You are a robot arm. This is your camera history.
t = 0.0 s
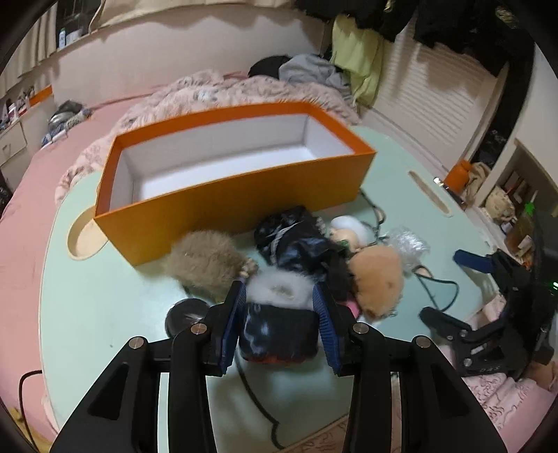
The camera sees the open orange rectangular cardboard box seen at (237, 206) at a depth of 15.8 cm.
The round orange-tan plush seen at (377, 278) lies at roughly 13.6 cm from the camera.
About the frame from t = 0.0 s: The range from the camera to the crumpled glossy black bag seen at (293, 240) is 14.2 cm.
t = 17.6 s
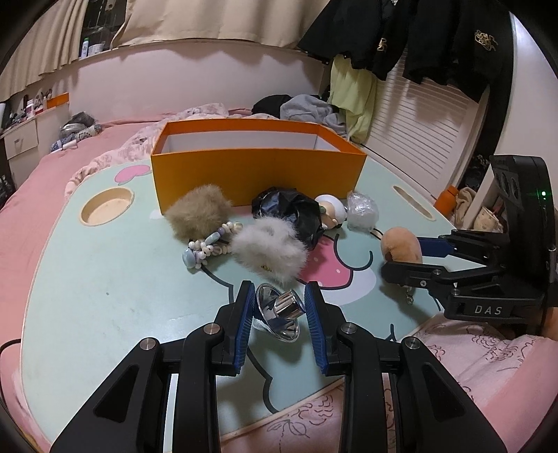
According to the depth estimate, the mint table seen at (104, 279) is 12.6 cm from the camera.
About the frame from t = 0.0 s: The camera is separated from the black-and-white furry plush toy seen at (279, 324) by 9.6 cm.
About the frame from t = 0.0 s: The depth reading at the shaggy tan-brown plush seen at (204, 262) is 12.6 cm.
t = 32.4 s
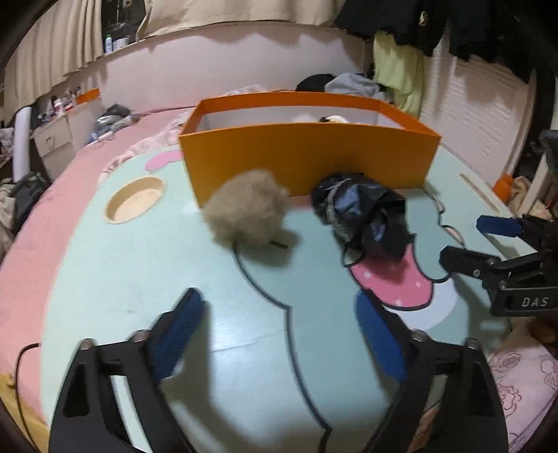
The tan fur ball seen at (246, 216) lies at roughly 11.4 cm from the camera.
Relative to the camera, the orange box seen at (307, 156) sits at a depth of 15.1 cm.
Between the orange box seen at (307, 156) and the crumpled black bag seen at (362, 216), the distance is 6.9 cm.
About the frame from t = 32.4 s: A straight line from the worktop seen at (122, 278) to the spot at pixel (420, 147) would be 27.1 cm long.
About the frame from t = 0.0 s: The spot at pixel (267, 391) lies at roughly 11.1 cm from the camera.
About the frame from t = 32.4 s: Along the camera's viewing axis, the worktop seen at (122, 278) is 11.9 cm out.
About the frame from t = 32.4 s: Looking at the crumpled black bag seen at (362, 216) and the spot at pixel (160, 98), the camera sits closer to the crumpled black bag seen at (362, 216).
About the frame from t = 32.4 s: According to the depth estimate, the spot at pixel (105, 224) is 15.7 cm from the camera.
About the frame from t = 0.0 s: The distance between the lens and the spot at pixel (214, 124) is 22.3 cm.
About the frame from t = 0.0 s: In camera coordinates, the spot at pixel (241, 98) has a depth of 51.3 cm.
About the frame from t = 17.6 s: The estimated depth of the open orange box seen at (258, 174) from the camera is 20.3 cm.
